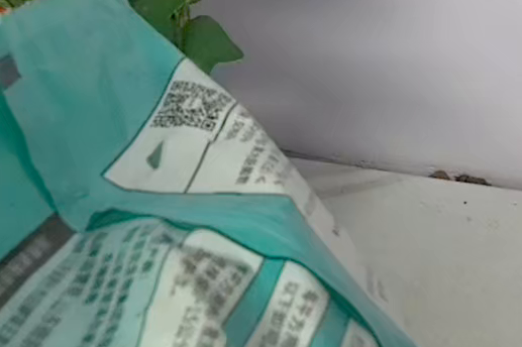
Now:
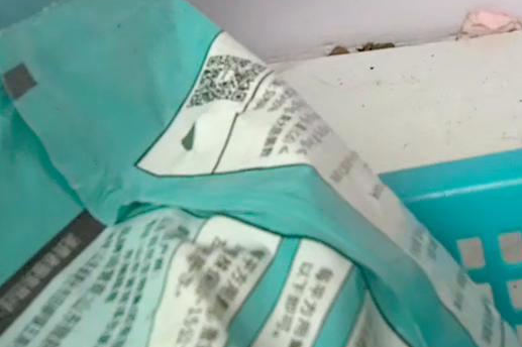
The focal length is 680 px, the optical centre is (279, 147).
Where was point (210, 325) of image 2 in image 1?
moved
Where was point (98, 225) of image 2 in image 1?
moved
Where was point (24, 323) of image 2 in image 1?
moved
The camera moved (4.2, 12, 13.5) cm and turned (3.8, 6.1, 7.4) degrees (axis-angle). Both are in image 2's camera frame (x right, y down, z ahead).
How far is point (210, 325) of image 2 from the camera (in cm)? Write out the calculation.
Match in image 1: it moved, so can't triangulate
Estimated depth ≈ 9.2 cm
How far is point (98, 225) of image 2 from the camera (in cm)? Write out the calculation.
Match in image 1: it moved, so can't triangulate
Estimated depth ≈ 11.1 cm
